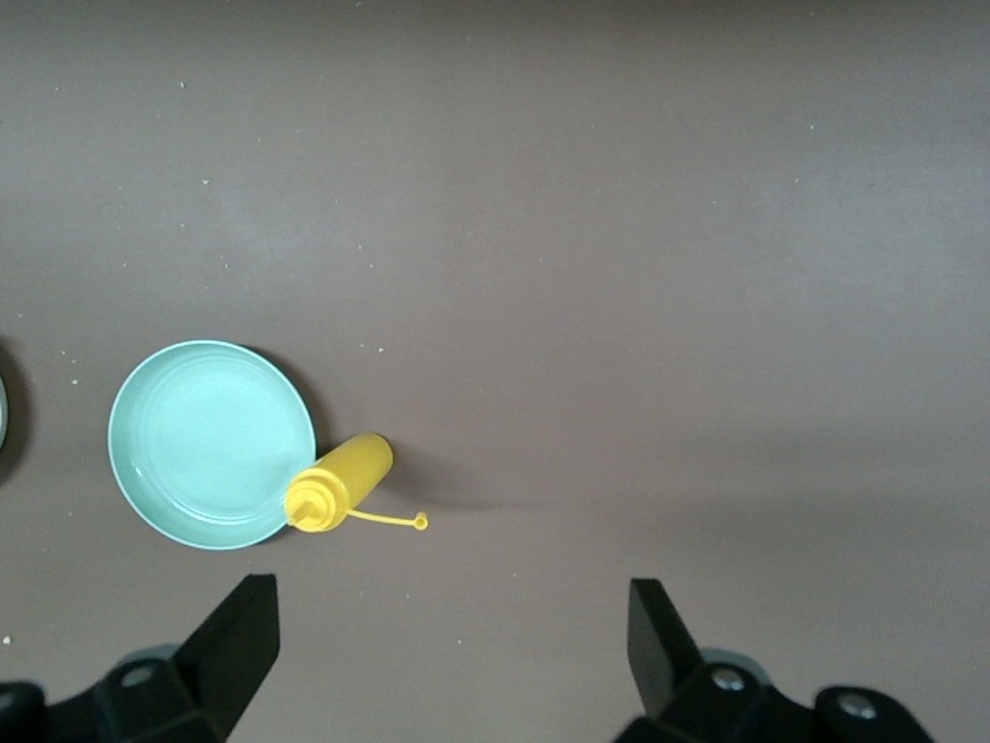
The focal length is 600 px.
Looking down the gripper's axis, how far ahead of the tips is the yellow squeeze bottle? A rough figure will do.
25 cm

Relative to my gripper, is the yellow squeeze bottle on the left or the right?
left

